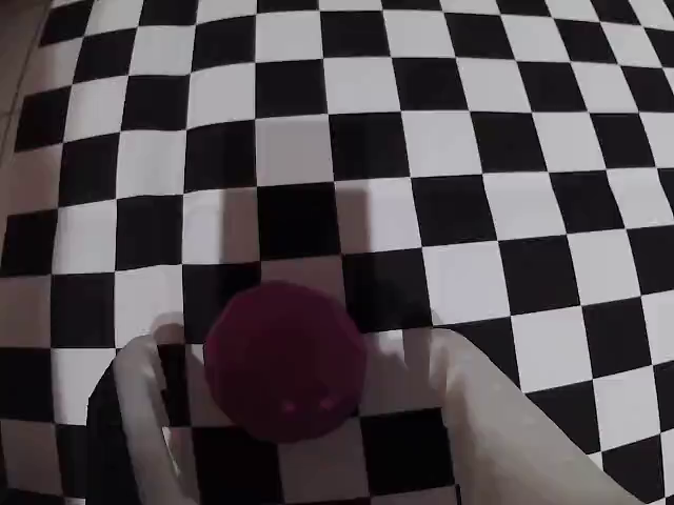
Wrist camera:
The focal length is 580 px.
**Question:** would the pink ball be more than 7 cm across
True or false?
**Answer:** false

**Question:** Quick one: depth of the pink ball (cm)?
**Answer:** 10.7 cm, roughly.

